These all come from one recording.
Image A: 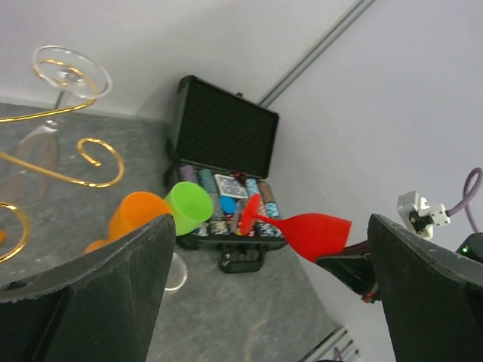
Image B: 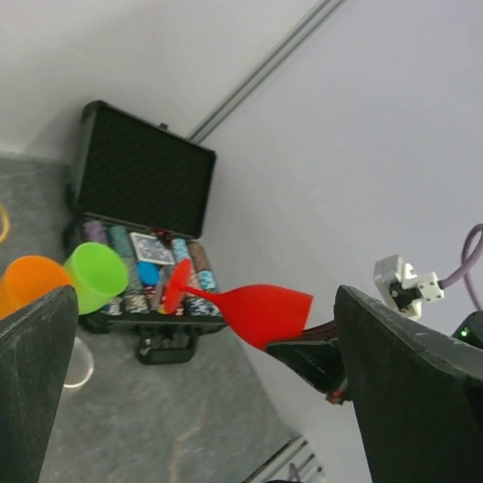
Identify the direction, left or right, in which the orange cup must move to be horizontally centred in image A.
right
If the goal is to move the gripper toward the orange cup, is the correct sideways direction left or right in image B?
left
